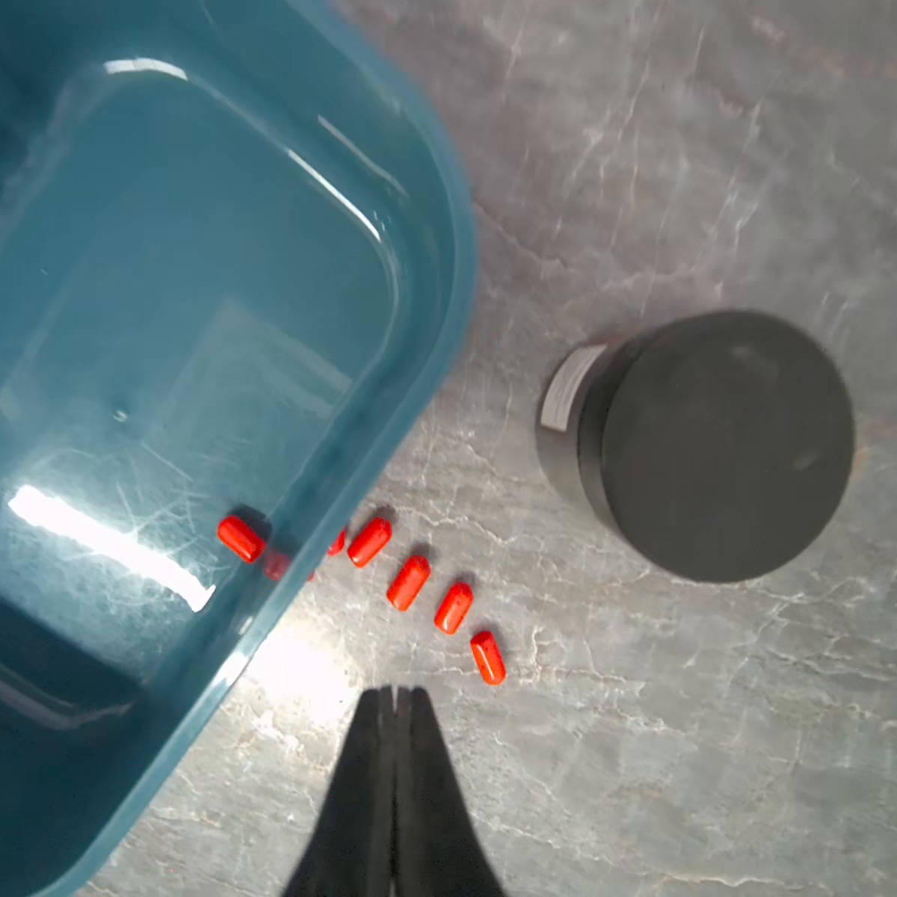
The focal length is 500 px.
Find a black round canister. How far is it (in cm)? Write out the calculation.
Position in the image: (722, 447)
Edge pixels: (667, 323), (735, 582)
Span in pixels = sqrt((735 - 667)**2 + (582 - 323)**2) = 268 px
Actual span ~ 6.8 cm
Depth = focal length * actual span / span in pixels = 500 * 6.8 / 268 = 12.7 cm
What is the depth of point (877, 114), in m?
0.18
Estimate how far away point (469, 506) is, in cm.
19.3
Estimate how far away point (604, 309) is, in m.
0.19
